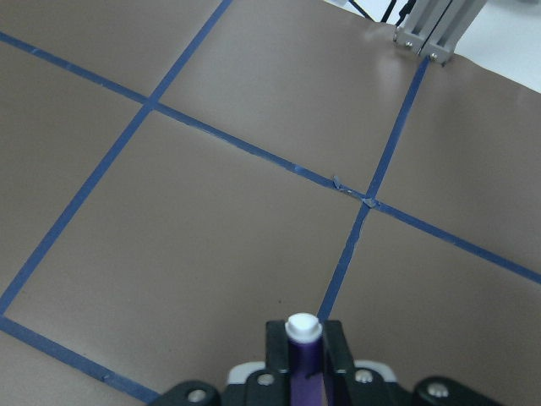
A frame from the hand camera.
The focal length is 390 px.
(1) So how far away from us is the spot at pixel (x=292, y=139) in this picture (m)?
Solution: It's roughly 0.410m from the lens.
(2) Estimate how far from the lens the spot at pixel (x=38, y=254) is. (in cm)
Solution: That's 33.5cm.
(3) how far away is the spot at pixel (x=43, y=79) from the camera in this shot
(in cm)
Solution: The depth is 40.4cm.
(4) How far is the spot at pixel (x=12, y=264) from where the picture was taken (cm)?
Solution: It's 32.9cm away.
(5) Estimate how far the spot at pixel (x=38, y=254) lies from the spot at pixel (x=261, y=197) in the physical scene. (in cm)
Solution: It comes to 20.1cm.
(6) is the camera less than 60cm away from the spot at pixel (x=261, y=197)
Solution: yes
